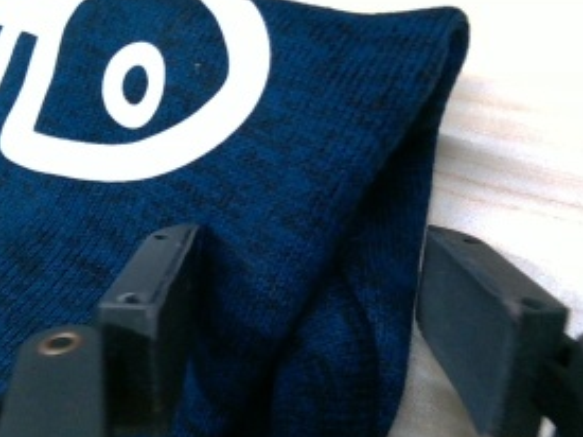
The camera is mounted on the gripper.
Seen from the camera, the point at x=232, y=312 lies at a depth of 8 cm.
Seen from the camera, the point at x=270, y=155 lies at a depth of 10 cm.
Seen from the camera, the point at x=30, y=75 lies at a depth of 12 cm.
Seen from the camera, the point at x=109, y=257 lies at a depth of 9 cm.
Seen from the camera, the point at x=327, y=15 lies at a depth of 10 cm.
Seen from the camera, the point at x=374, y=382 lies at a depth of 8 cm.
